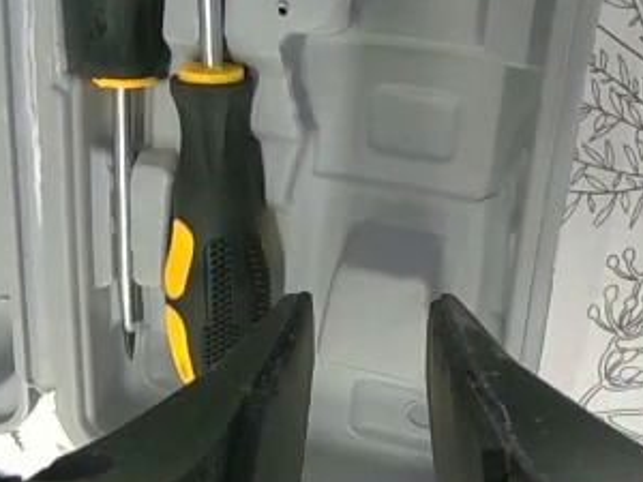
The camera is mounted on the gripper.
Prompt: Which one is closer up, the spot at (369, 425) or the spot at (189, 56)?
A. the spot at (189, 56)
B. the spot at (369, 425)
Response: A. the spot at (189, 56)

Prompt: Which one is closer up, the spot at (346, 16) or the spot at (86, 397)?
A. the spot at (346, 16)
B. the spot at (86, 397)
Response: A. the spot at (346, 16)

Prompt: Which one is closer up, the spot at (93, 232) or the spot at (367, 39)?
A. the spot at (367, 39)
B. the spot at (93, 232)
Response: A. the spot at (367, 39)

Prompt: What's the range from the camera to the spot at (18, 249)?
A. 22 centimeters
B. 36 centimeters
Response: A. 22 centimeters

Prompt: Estimate how far the spot at (18, 249) lies from the spot at (369, 425) in the physical scene.
A. 10 centimeters
B. 4 centimeters
C. 15 centimeters
D. 7 centimeters
Response: A. 10 centimeters

Prompt: Estimate how far the spot at (346, 16) lies from the spot at (189, 56) in the physical scene.
A. 18 centimeters
B. 8 centimeters
C. 41 centimeters
D. 4 centimeters
Response: D. 4 centimeters

Prompt: Give the 3D distance separating the spot at (93, 232) and the spot at (367, 39).
A. 4 centimeters
B. 8 centimeters
Response: B. 8 centimeters

